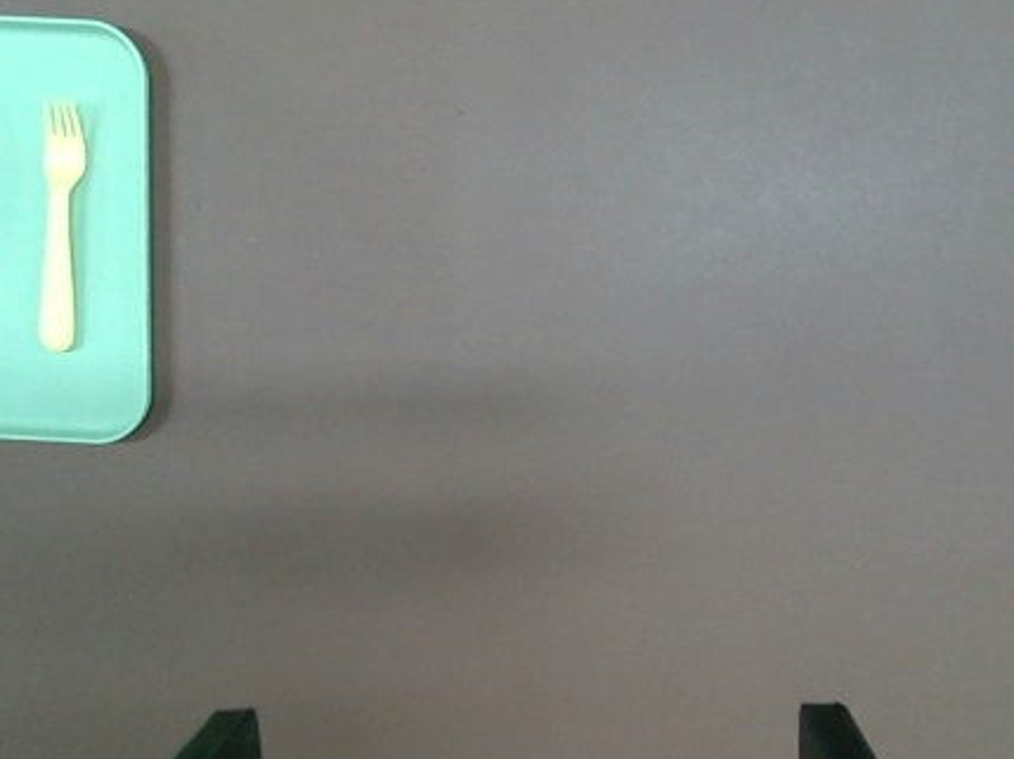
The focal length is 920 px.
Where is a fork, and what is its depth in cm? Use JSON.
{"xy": [62, 121], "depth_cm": 57.0}
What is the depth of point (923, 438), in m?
0.589
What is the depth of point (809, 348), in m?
0.584
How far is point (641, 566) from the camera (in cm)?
60.5
